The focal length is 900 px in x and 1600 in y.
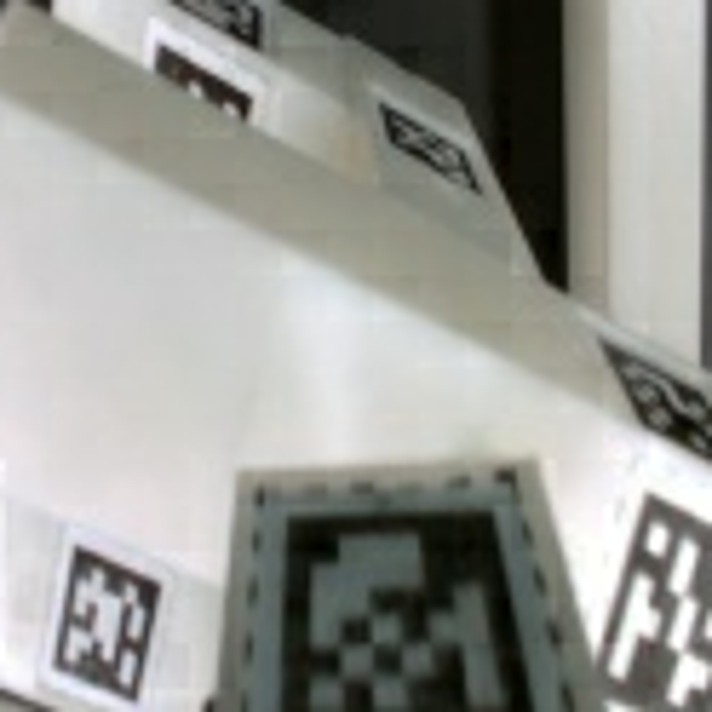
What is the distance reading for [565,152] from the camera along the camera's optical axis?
22.2 centimetres

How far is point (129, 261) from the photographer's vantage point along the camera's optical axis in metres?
0.114

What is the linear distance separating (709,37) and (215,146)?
143 millimetres

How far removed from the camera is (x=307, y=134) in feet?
0.594

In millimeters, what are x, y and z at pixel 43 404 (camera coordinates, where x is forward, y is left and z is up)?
(116, 40, -4)

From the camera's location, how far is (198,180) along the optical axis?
0.385ft

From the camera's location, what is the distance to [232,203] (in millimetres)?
118

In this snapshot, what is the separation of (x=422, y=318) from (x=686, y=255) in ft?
0.330

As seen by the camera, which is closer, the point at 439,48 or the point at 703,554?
the point at 703,554

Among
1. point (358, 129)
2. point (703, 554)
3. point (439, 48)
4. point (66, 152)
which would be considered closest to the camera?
point (66, 152)

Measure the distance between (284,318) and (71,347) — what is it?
2.7 cm

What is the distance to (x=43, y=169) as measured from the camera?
0.110 meters

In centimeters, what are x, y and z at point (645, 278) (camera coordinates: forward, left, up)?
(19.9, -6.3, 1.0)

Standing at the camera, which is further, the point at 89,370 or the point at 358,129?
the point at 358,129

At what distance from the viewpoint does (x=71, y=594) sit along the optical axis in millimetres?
203

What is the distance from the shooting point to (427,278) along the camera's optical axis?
130 mm

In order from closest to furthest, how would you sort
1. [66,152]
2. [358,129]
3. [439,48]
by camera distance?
[66,152], [358,129], [439,48]

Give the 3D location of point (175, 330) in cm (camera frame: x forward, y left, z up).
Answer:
(11.6, 2.3, 0.2)

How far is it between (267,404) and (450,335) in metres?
0.025

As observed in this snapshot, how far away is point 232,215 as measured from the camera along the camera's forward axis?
4.56 inches

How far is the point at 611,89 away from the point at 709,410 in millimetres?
55

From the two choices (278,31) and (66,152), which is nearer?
(66,152)
